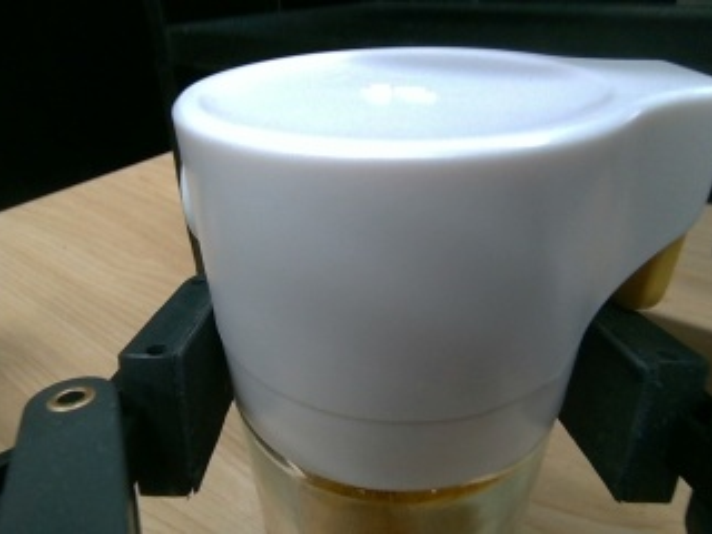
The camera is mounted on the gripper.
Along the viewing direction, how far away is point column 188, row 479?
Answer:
Roughly 72 mm
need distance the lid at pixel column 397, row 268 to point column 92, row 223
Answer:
Roughly 402 mm
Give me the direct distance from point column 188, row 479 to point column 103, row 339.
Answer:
Roughly 228 mm
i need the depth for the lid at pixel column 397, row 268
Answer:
Roughly 53 mm
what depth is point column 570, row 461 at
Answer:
Roughly 202 mm
